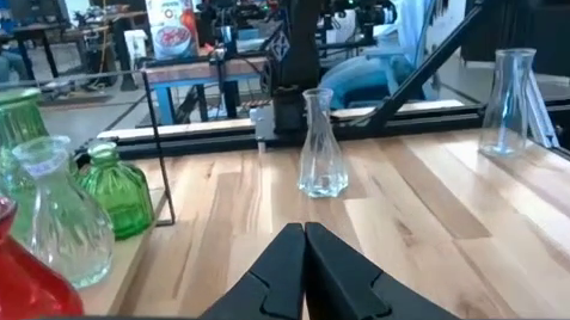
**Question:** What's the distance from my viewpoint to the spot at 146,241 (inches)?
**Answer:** 14.1 in.

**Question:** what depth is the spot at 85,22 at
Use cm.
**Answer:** Around 428.3 cm.

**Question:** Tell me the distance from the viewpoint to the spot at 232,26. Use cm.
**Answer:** It's about 161.6 cm away.

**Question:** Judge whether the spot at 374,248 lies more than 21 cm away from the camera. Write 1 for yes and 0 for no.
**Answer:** 1

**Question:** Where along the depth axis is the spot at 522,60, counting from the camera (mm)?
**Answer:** 547 mm.

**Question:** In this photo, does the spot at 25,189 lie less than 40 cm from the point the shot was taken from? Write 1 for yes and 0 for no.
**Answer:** 1

